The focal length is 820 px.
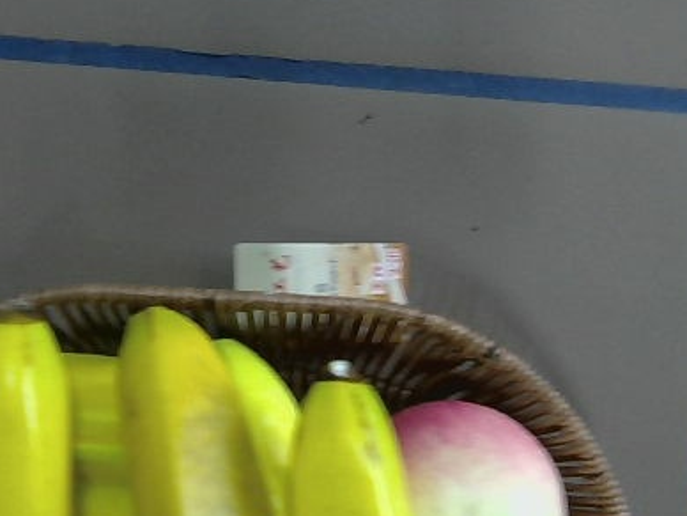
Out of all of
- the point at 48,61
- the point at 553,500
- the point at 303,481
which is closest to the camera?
the point at 303,481

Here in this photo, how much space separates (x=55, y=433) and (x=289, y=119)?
6.26 inches

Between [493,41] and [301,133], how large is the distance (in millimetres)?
89

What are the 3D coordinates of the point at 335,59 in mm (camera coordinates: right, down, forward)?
(-3, -83, 346)

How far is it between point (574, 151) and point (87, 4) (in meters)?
0.214

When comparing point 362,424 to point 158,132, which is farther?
point 158,132

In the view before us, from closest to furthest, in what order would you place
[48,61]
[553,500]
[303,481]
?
1. [303,481]
2. [553,500]
3. [48,61]

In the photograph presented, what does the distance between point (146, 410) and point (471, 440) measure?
0.110 m

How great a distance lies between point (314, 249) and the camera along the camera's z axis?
0.340 metres

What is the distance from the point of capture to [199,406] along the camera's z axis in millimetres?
259

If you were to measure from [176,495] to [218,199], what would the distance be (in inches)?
5.50

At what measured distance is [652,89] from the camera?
0.351 metres

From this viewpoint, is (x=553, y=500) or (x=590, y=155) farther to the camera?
(x=590, y=155)

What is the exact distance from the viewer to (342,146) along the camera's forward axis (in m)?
0.347

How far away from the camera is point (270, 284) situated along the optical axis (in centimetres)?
33.7

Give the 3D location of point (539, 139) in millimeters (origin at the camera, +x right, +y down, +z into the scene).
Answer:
(82, -50, 350)

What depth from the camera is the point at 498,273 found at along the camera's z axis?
0.350 metres

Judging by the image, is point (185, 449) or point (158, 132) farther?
point (158, 132)

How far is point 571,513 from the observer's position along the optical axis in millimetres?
318

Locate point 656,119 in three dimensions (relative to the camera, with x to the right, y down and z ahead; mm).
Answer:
(131, -58, 351)

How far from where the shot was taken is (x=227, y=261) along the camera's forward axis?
1.139ft

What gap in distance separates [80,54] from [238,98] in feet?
0.226

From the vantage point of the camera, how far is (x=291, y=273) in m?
0.337
